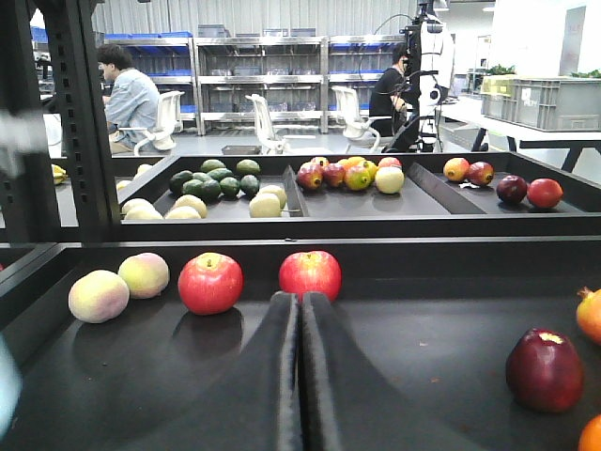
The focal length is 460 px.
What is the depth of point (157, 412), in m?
0.514
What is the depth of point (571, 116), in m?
1.971
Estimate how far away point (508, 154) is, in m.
1.583
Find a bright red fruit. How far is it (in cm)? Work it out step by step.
Position in the image: (305, 272)
Endpoints: (279, 276), (341, 276)
Span in the image = 341 - 279 = 62 px
Actual span ≈ 9.6 cm
Depth = focal length × actual span / span in the image = 460 × 9.6 / 62 = 71.2 cm
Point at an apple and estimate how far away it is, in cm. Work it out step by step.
Position in the image: (211, 279)
Endpoints: (177, 283), (242, 283)
Span in the image = 242 - 177 = 65 px
Actual span ≈ 9.7 cm
Depth = focal length × actual span / span in the image = 460 × 9.7 / 65 = 68.6 cm
